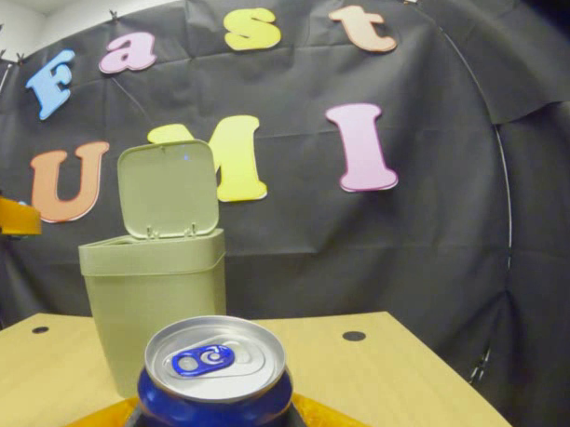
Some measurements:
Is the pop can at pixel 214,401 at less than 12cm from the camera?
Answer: Yes.
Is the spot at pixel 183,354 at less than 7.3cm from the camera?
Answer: No.
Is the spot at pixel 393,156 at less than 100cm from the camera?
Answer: Yes.
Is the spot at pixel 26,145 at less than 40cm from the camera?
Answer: No.
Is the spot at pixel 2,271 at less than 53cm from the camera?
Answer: No.
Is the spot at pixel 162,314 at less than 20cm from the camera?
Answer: No.
